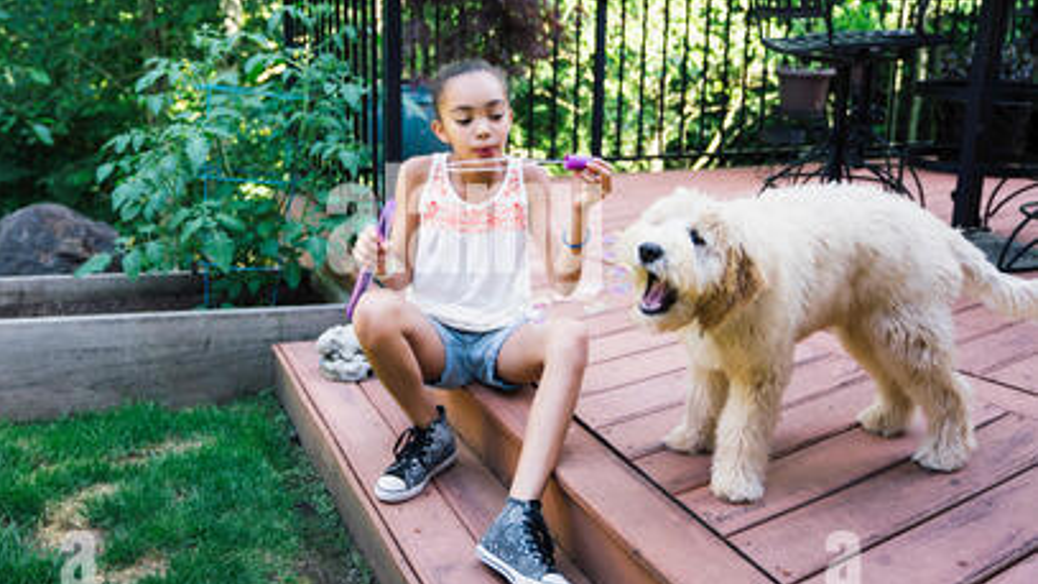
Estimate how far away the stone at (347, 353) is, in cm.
299.0
